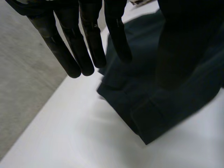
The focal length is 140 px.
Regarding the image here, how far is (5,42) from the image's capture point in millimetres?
443

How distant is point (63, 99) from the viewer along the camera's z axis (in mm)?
450

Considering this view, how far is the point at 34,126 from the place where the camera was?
43.8cm

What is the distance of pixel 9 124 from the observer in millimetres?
443

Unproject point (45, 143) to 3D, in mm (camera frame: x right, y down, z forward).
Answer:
(-163, 142, 330)

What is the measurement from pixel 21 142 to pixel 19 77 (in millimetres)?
212

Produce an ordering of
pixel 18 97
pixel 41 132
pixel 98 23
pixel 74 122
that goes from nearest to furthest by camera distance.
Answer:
pixel 74 122 < pixel 41 132 < pixel 18 97 < pixel 98 23

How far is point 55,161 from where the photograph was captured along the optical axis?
265mm

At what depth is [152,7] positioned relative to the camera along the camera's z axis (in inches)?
18.64

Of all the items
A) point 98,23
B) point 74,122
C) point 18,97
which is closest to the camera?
point 74,122

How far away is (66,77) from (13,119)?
23.2 centimetres

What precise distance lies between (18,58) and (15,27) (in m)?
0.106

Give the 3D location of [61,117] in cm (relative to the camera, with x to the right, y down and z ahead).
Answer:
(-13.9, 8.9, 37.3)

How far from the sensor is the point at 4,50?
440 millimetres

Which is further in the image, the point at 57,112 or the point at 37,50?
the point at 37,50

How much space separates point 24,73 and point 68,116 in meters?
0.258

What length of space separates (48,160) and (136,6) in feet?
2.146

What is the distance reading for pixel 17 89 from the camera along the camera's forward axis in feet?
1.510

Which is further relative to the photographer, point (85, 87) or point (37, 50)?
point (37, 50)

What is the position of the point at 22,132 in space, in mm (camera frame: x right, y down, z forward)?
(-305, 162, 463)

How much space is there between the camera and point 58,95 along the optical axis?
0.498 metres

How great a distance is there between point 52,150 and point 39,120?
186 mm

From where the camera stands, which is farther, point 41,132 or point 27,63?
point 27,63
